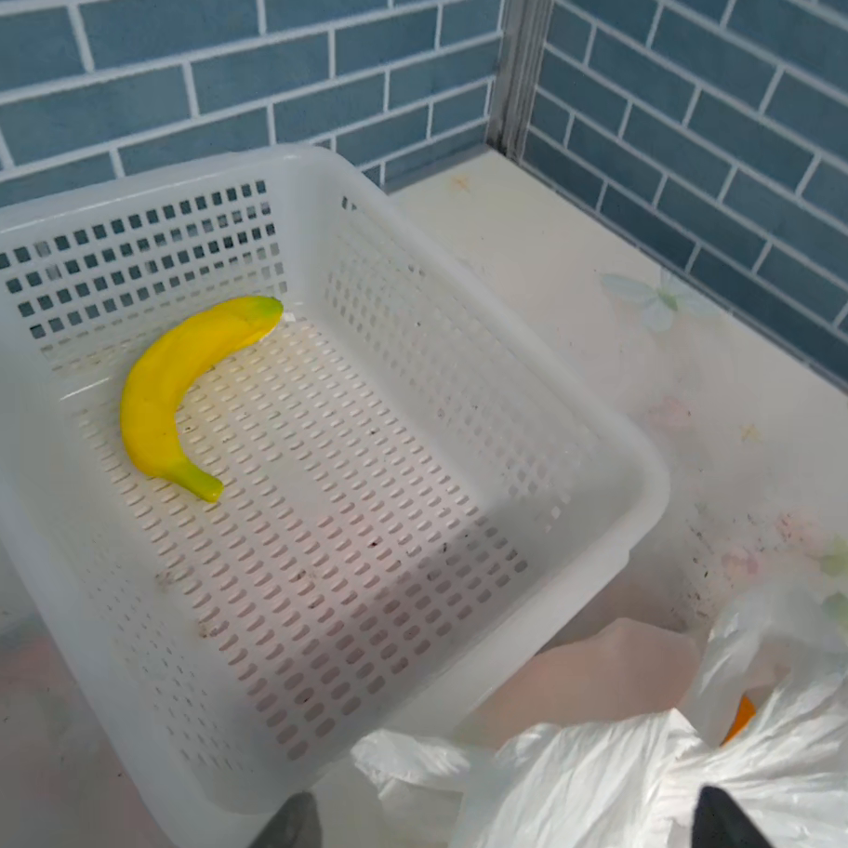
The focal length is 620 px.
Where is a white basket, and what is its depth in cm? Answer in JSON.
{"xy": [442, 496], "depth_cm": 41.6}
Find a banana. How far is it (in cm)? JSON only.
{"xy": [231, 325], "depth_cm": 42.7}
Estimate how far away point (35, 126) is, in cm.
38.4
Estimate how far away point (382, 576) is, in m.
0.38
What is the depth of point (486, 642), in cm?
26.3
